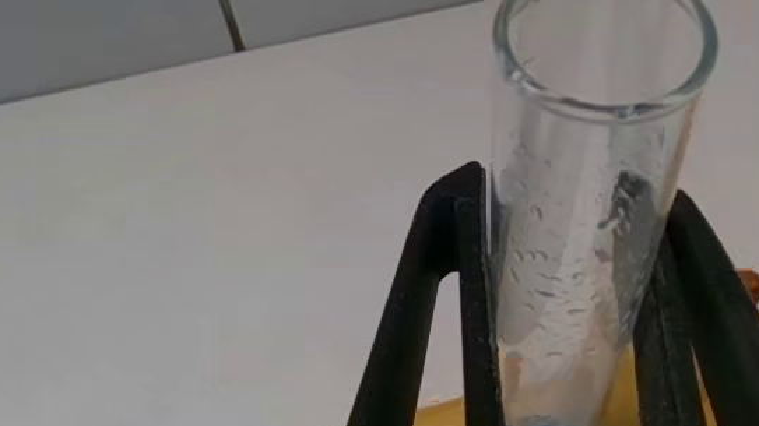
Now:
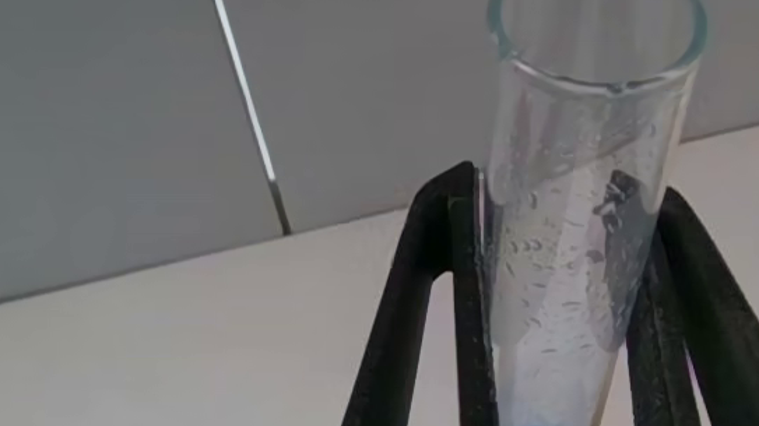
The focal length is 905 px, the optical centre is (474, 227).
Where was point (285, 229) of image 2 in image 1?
[238, 44]
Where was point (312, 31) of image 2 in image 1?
out of view
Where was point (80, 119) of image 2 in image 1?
out of view
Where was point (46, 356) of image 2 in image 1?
out of view
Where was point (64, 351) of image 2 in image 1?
out of view
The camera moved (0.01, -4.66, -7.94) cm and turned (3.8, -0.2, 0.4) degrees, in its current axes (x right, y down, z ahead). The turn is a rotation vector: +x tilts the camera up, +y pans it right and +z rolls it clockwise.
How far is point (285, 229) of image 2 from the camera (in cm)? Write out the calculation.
Match in image 1: (238, 44)
Lens distortion: small
Without the rotation = (238, 44) rotated by (-3.8, 0.2, -0.4) degrees = (243, 107)
Shift in y = 107 − 229 = -122 px
Pixels from centre = 107 − 227 = -120 px
Depth = (focal length × move down − pixels from centre × move ahead) / shift = (905 × (-4.66) − (-120) × (-7.94)) / (-122) = (-4217.3 − 952.8) / (-122) = -5170.1 / (-122) = 42.4 cm
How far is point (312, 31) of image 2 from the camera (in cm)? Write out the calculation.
Match in image 1: out of view, so can't triangulate
Depth ≈ 33.2 cm
